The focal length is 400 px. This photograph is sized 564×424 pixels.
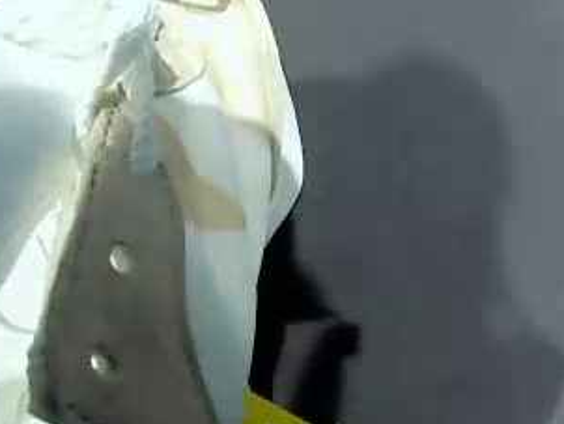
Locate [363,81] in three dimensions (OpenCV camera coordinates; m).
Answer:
(0.044, -0.068, 0.197)

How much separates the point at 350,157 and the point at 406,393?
13.1 centimetres

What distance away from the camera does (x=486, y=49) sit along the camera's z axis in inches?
7.92

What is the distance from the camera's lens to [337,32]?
7.72 inches

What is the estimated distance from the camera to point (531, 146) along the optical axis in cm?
20.2

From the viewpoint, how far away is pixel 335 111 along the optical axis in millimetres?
196

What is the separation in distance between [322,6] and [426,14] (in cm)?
6.2

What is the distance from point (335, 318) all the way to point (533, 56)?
0.21m

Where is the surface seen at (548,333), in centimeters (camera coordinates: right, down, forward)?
(17.4, 7.1, 20.4)

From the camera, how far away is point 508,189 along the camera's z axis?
201 mm

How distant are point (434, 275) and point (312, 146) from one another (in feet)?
0.30

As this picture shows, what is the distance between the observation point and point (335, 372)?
7.71 inches

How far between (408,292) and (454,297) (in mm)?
29

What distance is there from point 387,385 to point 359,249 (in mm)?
78

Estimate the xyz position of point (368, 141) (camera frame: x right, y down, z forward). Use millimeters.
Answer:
(45, -36, 197)

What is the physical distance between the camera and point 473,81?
0.657 feet

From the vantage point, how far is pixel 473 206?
0.656 ft

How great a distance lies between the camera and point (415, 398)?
198mm
